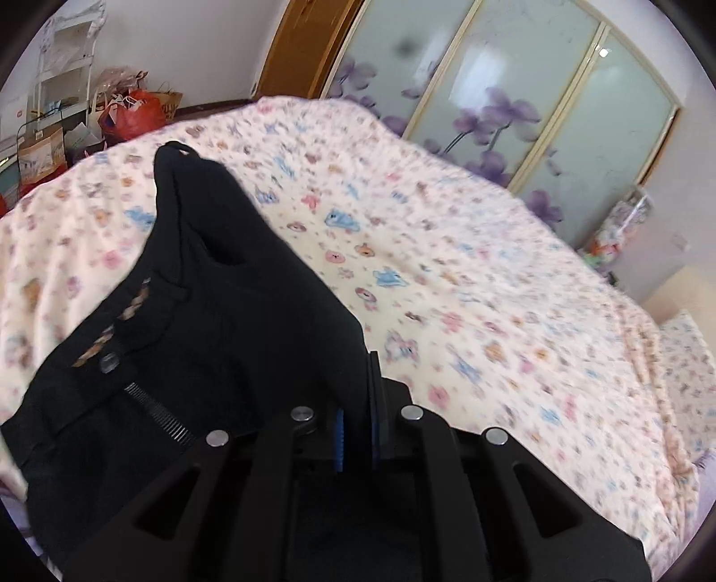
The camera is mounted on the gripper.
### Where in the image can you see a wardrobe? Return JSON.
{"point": [515, 89]}

